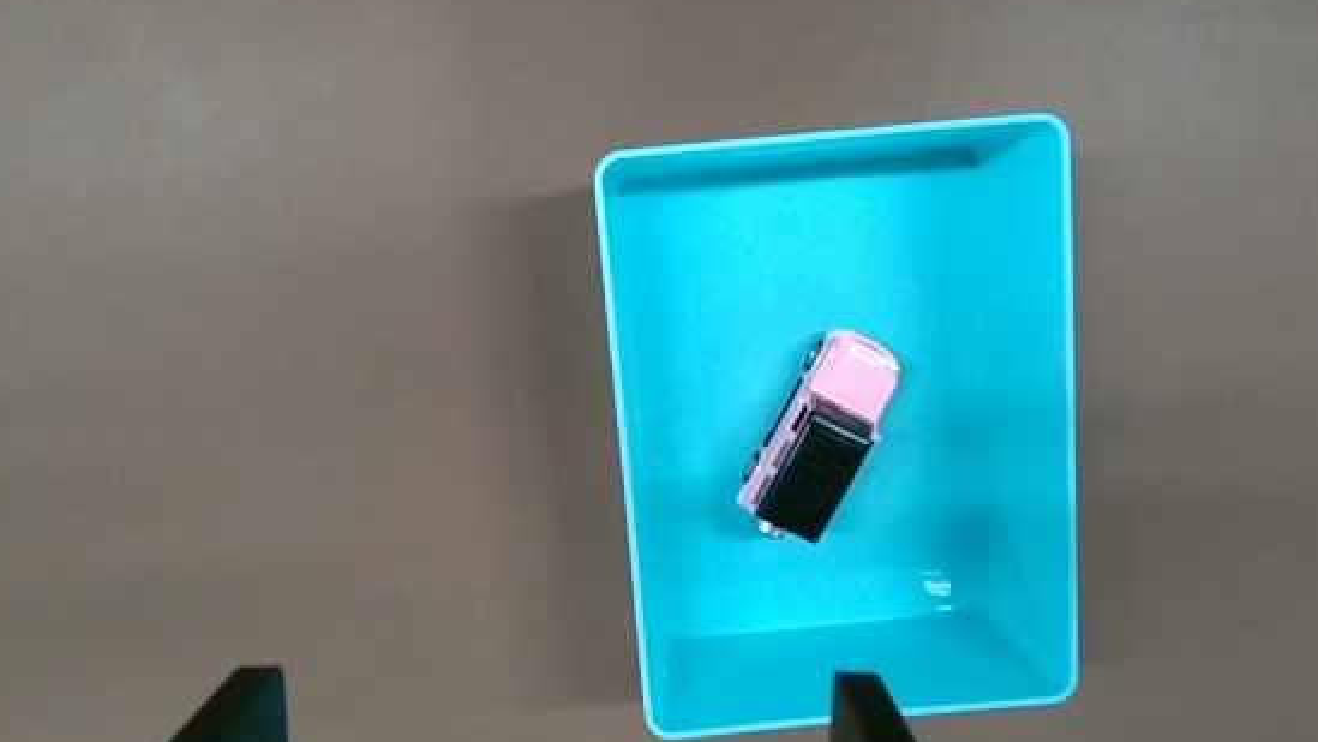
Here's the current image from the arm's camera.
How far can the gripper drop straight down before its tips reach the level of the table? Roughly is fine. The tips are 0.42 m up.
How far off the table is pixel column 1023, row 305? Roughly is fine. Its height is 0.06 m.
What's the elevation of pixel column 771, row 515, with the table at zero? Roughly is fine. Its height is 0.05 m.
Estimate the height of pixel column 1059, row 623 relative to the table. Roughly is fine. Its height is 0.09 m.
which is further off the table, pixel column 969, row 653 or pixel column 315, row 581 It's pixel column 969, row 653.
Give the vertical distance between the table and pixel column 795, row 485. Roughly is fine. It's 0.05 m up.
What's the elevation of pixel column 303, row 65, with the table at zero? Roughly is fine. It's 0.00 m up.
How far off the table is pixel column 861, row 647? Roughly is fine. It's 0.03 m up.
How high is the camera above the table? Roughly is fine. It's 0.58 m up.
